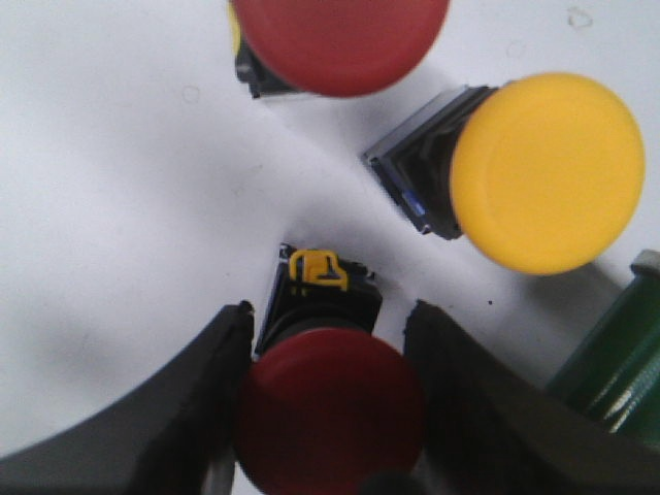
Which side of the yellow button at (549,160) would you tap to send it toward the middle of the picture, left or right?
right
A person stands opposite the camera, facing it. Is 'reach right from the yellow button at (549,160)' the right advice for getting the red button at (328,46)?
yes
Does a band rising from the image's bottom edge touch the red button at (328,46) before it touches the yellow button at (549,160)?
no
